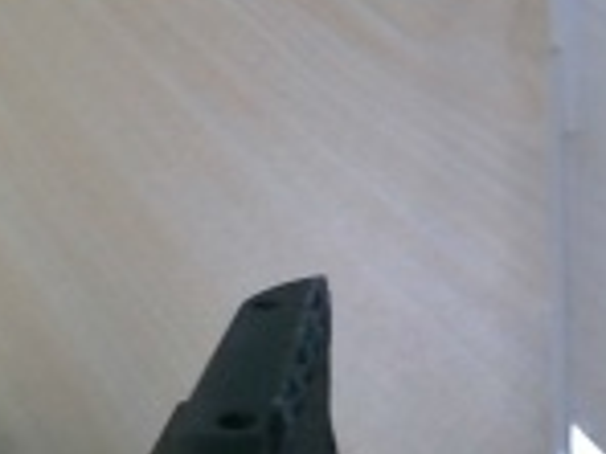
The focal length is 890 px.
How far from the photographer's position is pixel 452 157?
0.557 ft

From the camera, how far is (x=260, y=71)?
0.196m

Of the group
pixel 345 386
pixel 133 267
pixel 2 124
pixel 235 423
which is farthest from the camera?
pixel 2 124

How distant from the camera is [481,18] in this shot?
0.618 feet

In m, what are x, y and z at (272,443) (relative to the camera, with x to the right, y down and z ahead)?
(-0.002, 0.018, 0.073)

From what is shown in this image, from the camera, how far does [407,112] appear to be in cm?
17.9

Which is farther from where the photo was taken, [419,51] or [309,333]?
[419,51]

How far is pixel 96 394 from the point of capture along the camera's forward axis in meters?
0.161

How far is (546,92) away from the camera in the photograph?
17.3 cm

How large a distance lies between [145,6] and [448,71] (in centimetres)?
7.6

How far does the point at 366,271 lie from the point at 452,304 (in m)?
0.017

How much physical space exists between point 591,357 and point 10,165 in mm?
127

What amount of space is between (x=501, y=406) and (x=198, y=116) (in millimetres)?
91

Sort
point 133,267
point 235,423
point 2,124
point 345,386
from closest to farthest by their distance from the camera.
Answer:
1. point 235,423
2. point 345,386
3. point 133,267
4. point 2,124

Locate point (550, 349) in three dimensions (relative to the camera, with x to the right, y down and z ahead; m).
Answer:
(0.041, 0.020, 0.143)

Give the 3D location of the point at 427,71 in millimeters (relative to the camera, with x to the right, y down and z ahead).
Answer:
(26, -32, 184)

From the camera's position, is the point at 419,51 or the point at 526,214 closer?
the point at 526,214

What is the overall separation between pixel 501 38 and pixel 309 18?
0.043 metres

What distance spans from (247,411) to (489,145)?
107 mm

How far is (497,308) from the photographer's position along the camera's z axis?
150 mm

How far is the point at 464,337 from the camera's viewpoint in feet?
0.487

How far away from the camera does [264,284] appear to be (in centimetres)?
16.5

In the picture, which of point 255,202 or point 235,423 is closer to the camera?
point 235,423
